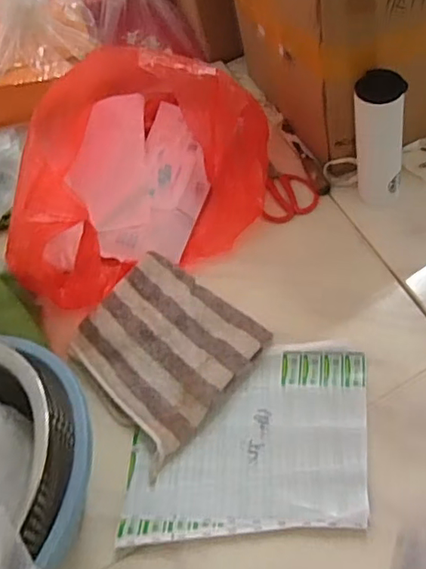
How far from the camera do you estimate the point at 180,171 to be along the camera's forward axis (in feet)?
2.889

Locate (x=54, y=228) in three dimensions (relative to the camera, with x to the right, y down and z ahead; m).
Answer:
(-0.184, -0.075, 0.687)

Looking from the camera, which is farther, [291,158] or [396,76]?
[291,158]

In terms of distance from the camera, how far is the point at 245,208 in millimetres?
823

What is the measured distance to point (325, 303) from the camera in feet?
2.441

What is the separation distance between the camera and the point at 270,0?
75.1 centimetres

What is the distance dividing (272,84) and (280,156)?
0.140 metres

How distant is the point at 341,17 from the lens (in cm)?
61.2

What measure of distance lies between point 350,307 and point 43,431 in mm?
382

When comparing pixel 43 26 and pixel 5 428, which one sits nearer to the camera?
pixel 5 428

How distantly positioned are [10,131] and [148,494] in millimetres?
703

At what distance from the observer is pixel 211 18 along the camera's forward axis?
104.1 cm

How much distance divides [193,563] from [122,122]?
24.56 inches

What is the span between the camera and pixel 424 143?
0.859m

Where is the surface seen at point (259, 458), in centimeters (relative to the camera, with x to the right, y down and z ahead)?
(6.0, 18.8, 66.7)

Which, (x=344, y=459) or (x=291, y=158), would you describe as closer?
(x=344, y=459)

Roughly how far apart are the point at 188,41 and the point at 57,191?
0.581 m

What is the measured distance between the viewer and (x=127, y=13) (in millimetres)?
1122

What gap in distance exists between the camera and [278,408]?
69.1 centimetres

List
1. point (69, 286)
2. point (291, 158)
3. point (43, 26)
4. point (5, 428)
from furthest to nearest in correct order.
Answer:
point (43, 26) → point (291, 158) → point (69, 286) → point (5, 428)

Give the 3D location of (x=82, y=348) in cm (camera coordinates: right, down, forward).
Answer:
(-15.9, 7.0, 76.6)

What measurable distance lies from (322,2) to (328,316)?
409 millimetres

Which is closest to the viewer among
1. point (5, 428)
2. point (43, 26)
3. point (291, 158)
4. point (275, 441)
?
point (5, 428)
